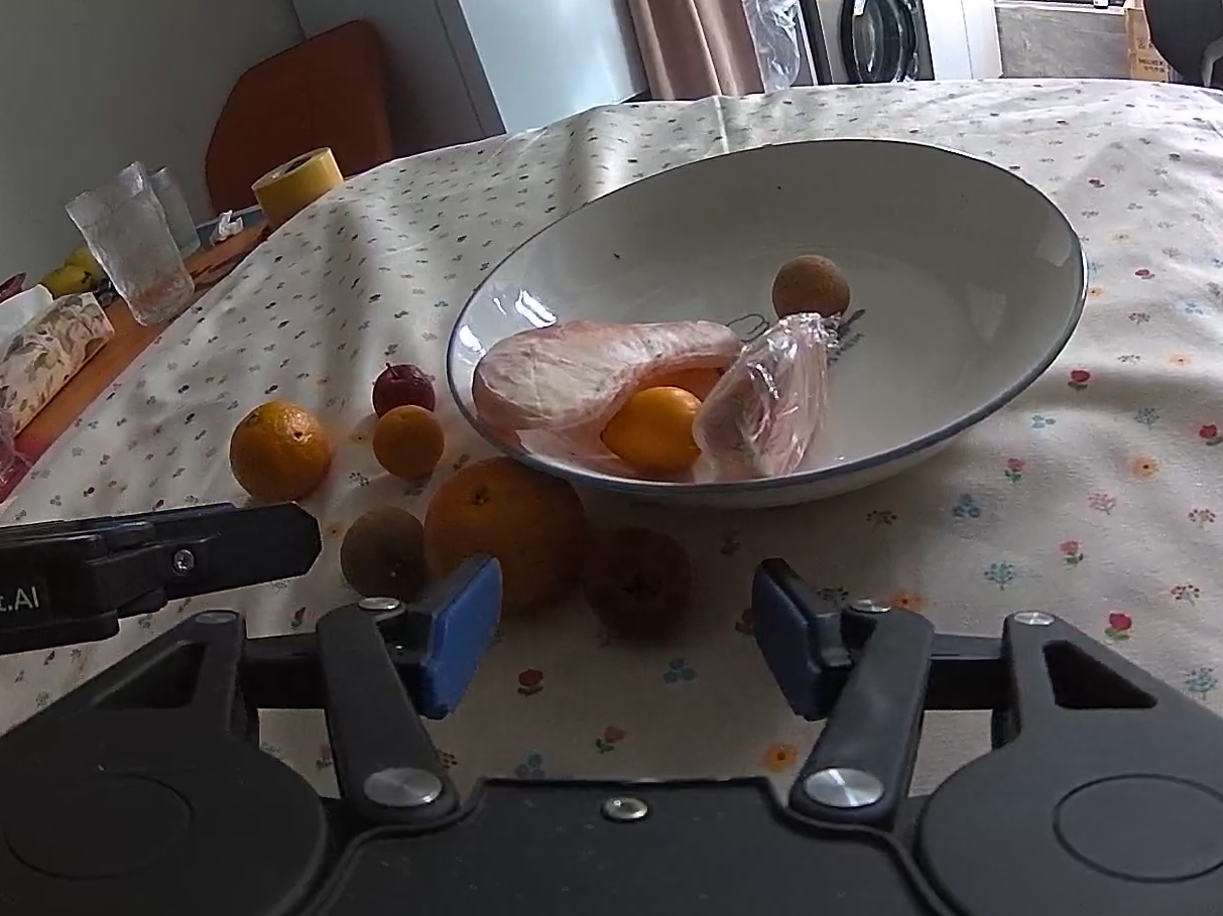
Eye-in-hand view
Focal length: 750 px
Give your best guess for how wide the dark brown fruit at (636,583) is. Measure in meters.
Approximately 0.026m.
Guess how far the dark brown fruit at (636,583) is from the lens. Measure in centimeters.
Around 17.1cm.
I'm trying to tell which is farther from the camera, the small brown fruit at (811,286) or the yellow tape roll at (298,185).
The yellow tape roll is further away.
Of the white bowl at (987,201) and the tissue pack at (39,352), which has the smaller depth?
the white bowl
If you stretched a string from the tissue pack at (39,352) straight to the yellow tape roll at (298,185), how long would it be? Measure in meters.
Best guess: 0.267m.
